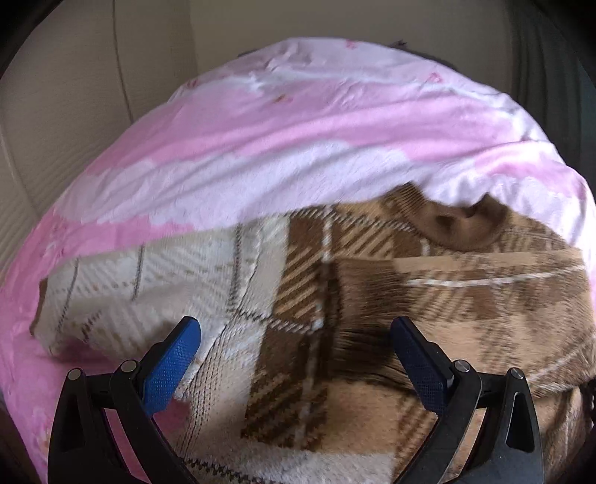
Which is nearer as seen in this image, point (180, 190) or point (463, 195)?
point (463, 195)

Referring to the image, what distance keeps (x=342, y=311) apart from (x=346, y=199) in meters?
0.102

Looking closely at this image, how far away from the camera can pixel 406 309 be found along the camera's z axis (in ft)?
0.431

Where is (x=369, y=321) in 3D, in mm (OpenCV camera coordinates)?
(46, 42, 130)

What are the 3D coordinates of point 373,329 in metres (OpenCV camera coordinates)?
(0.048, 0.046, 0.126)

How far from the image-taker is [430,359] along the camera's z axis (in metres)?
0.070

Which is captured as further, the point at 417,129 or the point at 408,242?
the point at 417,129

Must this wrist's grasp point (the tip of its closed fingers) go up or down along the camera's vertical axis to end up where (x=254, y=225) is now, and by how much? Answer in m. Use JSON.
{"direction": "up", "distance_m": 0.058}

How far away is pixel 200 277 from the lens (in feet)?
0.533

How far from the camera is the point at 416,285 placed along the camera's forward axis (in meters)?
0.143

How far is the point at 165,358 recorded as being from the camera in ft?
0.245

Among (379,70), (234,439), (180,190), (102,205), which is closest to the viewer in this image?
(234,439)

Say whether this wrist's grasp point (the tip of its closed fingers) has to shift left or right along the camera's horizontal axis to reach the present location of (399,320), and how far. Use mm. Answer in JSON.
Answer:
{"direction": "right", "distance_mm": 53}

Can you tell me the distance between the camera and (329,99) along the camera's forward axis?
332 mm

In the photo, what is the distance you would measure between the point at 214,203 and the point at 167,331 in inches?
5.19

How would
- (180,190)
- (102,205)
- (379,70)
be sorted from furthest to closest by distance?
(379,70), (102,205), (180,190)

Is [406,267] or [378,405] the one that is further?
[406,267]

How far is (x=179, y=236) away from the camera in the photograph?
193 mm

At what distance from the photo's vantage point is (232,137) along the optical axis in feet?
1.000

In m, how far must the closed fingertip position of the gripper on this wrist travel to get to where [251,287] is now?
0.038

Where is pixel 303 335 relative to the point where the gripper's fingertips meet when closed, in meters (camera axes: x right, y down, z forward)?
(0.006, 0.014, -0.002)

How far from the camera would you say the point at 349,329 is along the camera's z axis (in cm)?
12.8

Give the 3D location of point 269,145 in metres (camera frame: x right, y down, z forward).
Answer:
(-0.030, -0.131, 0.256)

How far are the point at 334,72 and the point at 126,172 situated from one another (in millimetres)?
475

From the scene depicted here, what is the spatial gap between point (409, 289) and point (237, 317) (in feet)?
0.378

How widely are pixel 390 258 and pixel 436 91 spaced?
1.321 feet

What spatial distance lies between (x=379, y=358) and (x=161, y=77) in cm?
201.6
